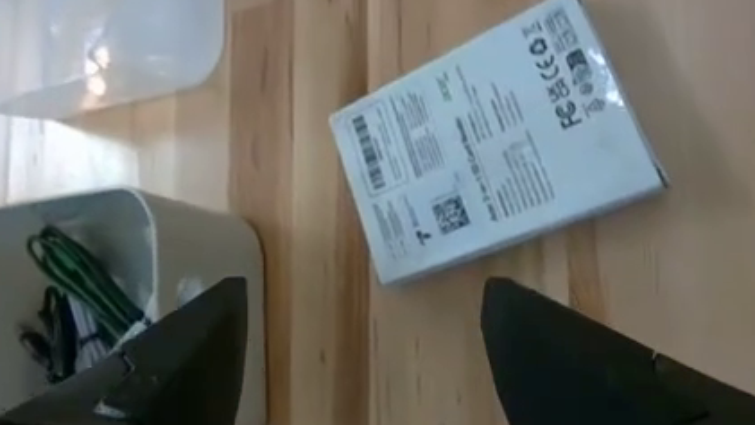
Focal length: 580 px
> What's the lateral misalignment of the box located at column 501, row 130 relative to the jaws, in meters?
0.059 m to the right
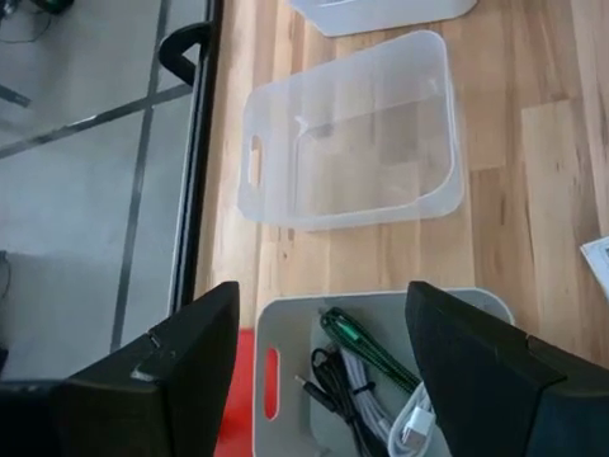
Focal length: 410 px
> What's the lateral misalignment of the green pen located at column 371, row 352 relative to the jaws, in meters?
0.053 m to the right
